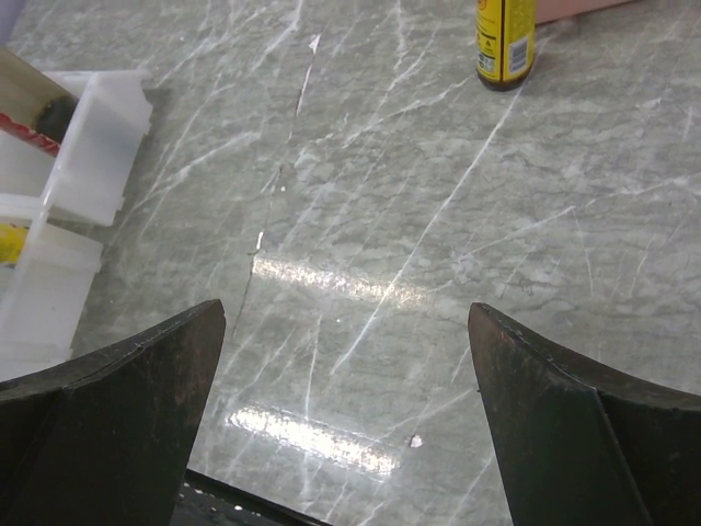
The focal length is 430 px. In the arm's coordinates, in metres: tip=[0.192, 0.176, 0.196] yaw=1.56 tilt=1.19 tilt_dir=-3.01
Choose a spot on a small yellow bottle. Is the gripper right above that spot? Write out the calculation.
Small yellow bottle: pixel (505, 21)
Where the gripper would land: (435, 354)
Gap right in the image ≈ 0.071 m
Gap up in the image ≈ 0.217 m
Image right, in the arm's axes = (cos(yaw), sin(yaw)) = (cos(1.56), sin(1.56)) = (0.011, 1.000)
Image up, in the arm's axes = (-sin(yaw), cos(yaw)) = (-1.000, 0.011)
Move = gap right × image right + gap up × image up = 0.071 × (0.011, 1.000) + 0.217 × (-1.000, 0.011) = (-0.216, 0.073) m
Target = tip + move = (0.192, 0.176) + (-0.216, 0.073) = (-0.024, 0.249) m
Distance to move = √((-0.216)² + 0.073²) = 0.228 m
Lined up (within 0.02 m)? 0.228 ≥ 0.02, so no
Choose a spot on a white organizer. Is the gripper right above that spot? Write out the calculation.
White organizer: pixel (79, 185)
Where the gripper would land: (435, 354)
Gap right in the image ≈ -0.321 m
Gap up in the image ≈ 0.159 m
Image right, in the arm's axes = (cos(yaw), sin(yaw)) = (cos(1.56), sin(1.56)) = (0.011, 1.000)
Image up, in the arm's axes = (-sin(yaw), cos(yaw)) = (-1.000, 0.011)
Move = gap right × image right + gap up × image up = -0.321 × (0.011, 1.000) + 0.159 × (-1.000, 0.011) = (-0.163, -0.319) m
Target = tip + move = (0.192, 0.176) + (-0.163, -0.319) = (0.029, -0.143) m
Distance to move = √((-0.163)² + (-0.319)²) = 0.358 m
Lined up (within 0.02 m)? 0.358 ≥ 0.02, so no
